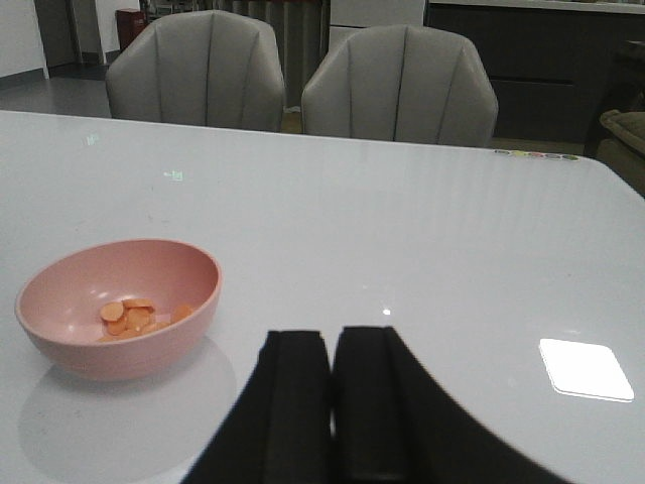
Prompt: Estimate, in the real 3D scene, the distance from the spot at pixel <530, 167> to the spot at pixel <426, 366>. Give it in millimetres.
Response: About 519 mm

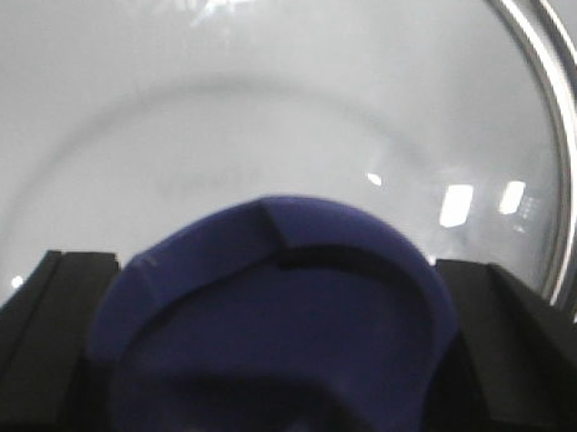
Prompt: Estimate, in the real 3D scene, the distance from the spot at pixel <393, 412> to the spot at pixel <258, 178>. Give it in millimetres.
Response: About 127 mm

